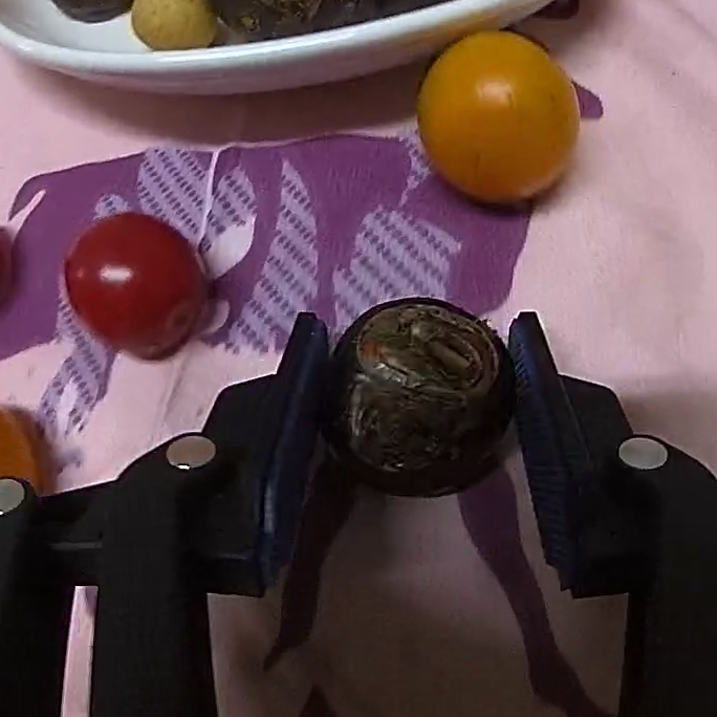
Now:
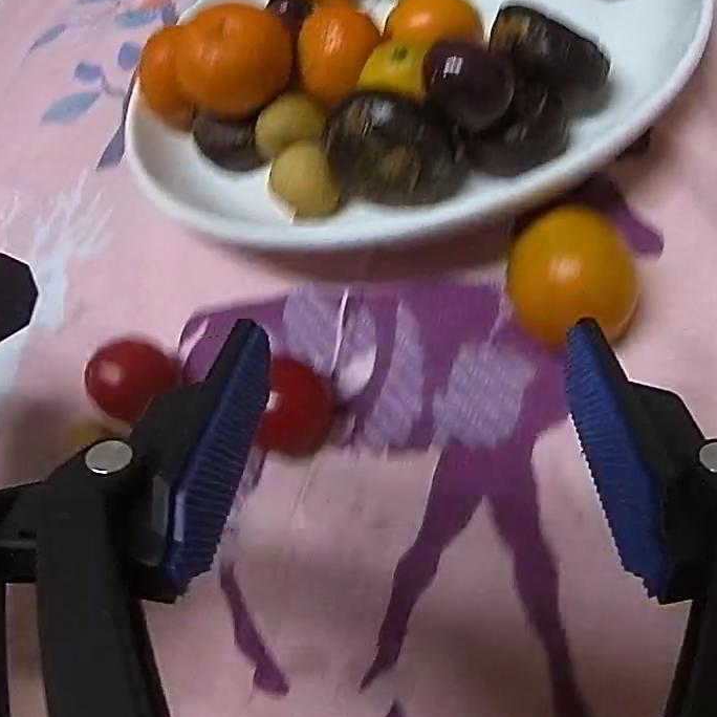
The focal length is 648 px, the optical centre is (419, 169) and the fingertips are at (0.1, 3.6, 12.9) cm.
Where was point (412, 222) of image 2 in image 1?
[312, 44]
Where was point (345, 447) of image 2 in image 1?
[218, 340]
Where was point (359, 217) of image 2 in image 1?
[242, 47]
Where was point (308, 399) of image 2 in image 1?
[169, 276]
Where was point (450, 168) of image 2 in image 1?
out of view
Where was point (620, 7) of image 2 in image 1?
out of view
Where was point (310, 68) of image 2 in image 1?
out of view
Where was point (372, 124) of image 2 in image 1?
out of view
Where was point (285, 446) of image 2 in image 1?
[140, 339]
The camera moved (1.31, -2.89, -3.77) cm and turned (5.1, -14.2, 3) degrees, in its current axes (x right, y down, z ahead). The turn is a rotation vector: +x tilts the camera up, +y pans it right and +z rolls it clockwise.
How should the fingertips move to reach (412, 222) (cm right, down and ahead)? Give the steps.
In image 1: (312, 44)
Lens distortion: small
With the camera's turn undone = (312, 44) rotated by (-5.1, 14.2, -3) degrees = (469, 106)
Shift in y = 106 - 222 = -116 px
Pixels from centre = 106 - 169 = -63 px
Depth = (focal length × move down - pixels from centre × move ahead) / shift = (648 × (-2.89) - (-63) × (-3.77)) / (-116) = (-1872.72 - 237.51) / (-116) = -2110.23 / (-116) = 18.2 cm
Right of the camera = (x - centre x) × depth / focal length = (412 - 419) × 18.2 / 648 = -0.2 cm
Down from the camera = (y - centre y) × depth / focal length = (222 - 169) × 18.2 / 648 = 1.5 cm
Offset = (right, down, depth) - fingertips = (-0.2, 1.5, 18.2) - (0.1, 3.6, 12.9) = (-0.3, -2.1, 5.3) cm
Between the fingers? no
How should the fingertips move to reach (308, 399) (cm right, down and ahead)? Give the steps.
In image 1: (169, 276)
Lens distortion: too large to triangulate
Estimated depth ≈ 16.6 cm
Right of the camera ≈ -3.0 cm
Down from the camera ≈ 6.3 cm
Offset = (right, down, depth) - fingertips = (-3.0, 6.3, 16.6) - (0.1, 3.6, 12.9) = (-3.1, 2.7, 3.7) cm
Between the fingers? no
